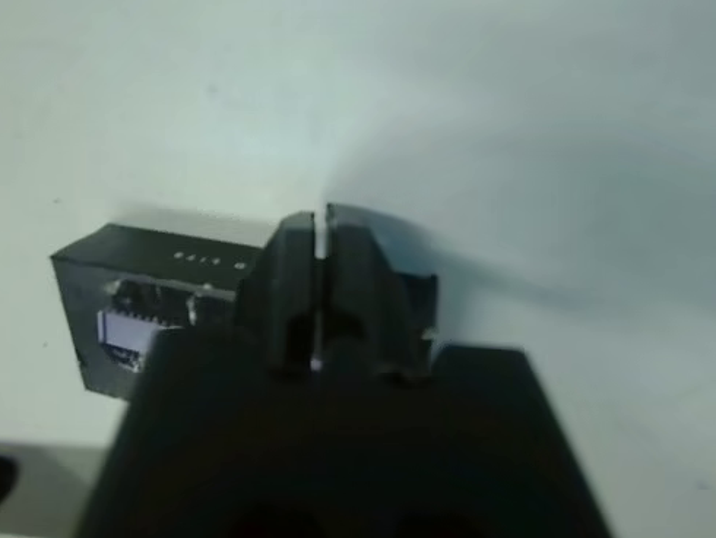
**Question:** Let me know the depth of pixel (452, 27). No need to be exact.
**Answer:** I'd estimate 10 cm.

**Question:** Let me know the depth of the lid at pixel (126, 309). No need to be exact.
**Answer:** I'd estimate 13 cm.

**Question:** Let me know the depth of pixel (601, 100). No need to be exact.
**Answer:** I'd estimate 10 cm.

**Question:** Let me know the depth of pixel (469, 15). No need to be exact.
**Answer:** I'd estimate 10 cm.

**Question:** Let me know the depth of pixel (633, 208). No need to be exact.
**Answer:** I'd estimate 11 cm.

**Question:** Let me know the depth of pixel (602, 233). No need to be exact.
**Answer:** I'd estimate 12 cm.

